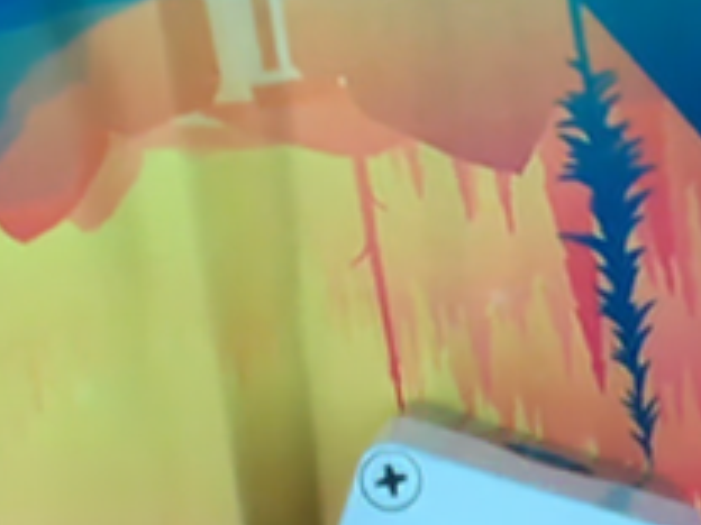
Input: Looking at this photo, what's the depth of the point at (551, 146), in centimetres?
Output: 36.3 cm.
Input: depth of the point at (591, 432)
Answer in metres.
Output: 0.363 m.
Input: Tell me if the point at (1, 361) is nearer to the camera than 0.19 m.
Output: No.
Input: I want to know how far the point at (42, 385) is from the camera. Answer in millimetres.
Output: 375 mm.
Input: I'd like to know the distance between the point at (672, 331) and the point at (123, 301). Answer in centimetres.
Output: 13.2 cm.
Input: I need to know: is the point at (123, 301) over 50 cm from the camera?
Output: No.
